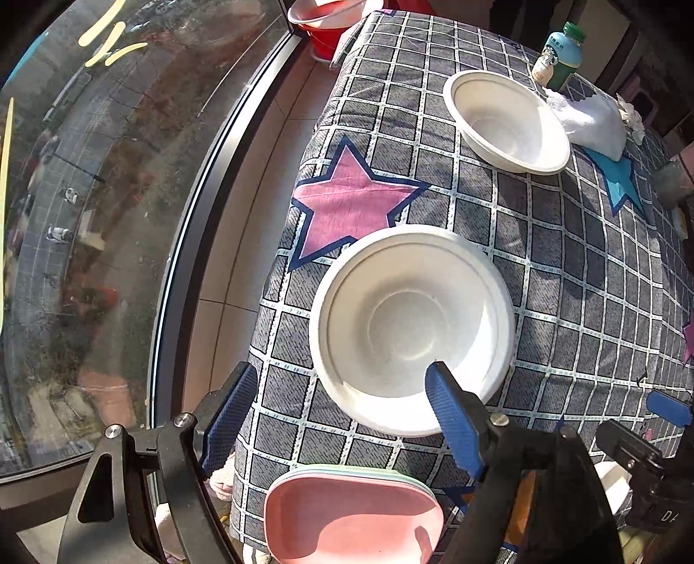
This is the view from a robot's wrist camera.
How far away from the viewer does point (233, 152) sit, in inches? Approximately 24.6 in
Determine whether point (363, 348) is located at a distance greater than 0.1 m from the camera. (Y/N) Y
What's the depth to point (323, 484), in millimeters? Approximately 169 mm
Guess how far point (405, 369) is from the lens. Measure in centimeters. Approximately 19.1 cm
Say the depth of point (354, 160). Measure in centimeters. Approximately 20.9 cm
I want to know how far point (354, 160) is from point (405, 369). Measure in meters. Approximately 0.177 m
